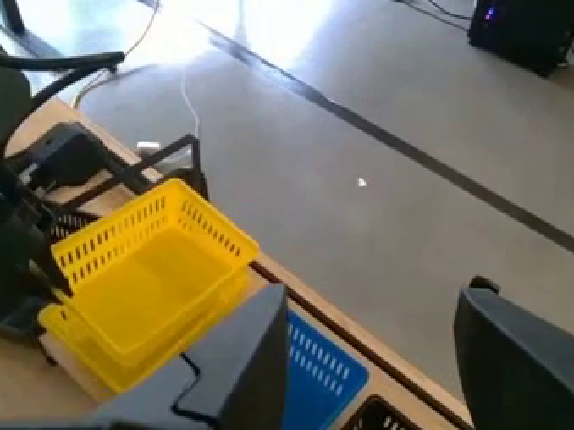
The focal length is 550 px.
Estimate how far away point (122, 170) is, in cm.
72.0
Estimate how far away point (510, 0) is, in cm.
276.8
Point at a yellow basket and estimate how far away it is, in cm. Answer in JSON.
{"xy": [153, 263], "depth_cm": 58.1}
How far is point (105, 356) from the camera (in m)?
0.494
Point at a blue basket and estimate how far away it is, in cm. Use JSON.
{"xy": [325, 373], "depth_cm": 50.1}
